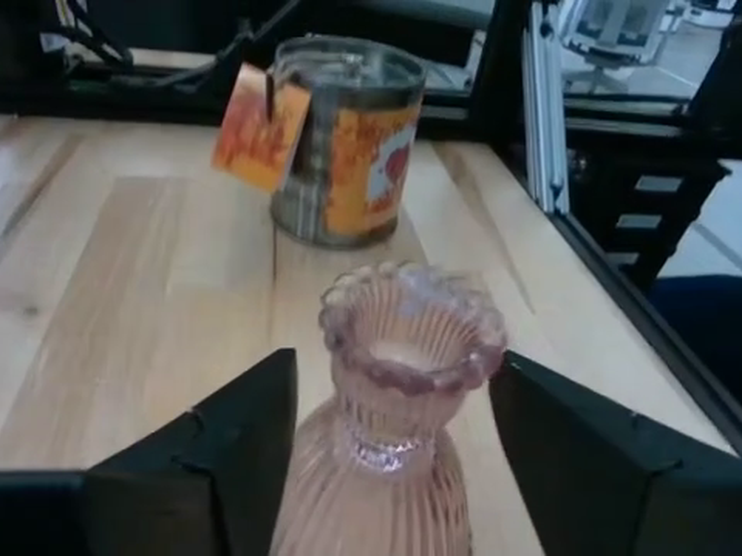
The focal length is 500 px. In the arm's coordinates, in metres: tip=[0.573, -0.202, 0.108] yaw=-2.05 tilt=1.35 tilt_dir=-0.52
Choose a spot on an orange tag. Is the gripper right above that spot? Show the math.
Orange tag: at (258, 139)
Going straight down, the gripper lands at: (352, 532)
Offset right in the image ≈ -0.053 m
Offset up in the image ≈ 0.153 m
Image right, in the arm's axes = (cos(yaw), sin(yaw)) = (cos(-2.05), sin(-2.05)) = (-0.461, -0.887)
Image up, in the arm's axes = (-sin(yaw), cos(yaw)) = (0.887, -0.461)
Move = offset right × image right + offset up × image up = -0.053 × (-0.461, -0.887) + 0.153 × (0.887, -0.461) = (0.160, -0.024) m
Goal = tip + move = (0.573, -0.202) + (0.160, -0.024) = (0.733, -0.226) m
Length of the move = √(0.160² + (-0.024)²) = 0.162 m
Lined up (within 0.02 m)? 0.162 ≥ 0.02, so no
